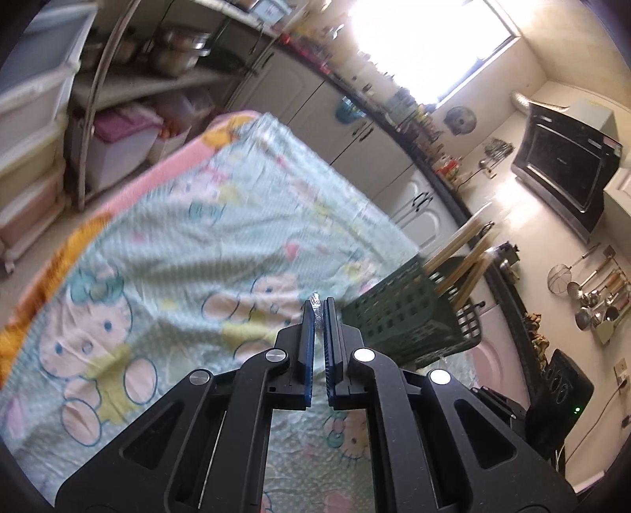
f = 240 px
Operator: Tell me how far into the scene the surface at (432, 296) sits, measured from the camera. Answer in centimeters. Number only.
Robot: 20.2
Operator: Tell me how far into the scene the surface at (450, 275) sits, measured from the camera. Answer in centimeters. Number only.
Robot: 25.5
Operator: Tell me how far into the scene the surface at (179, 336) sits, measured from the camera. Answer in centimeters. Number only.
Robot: 15.3
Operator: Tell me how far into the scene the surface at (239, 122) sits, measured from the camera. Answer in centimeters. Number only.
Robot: 41.5
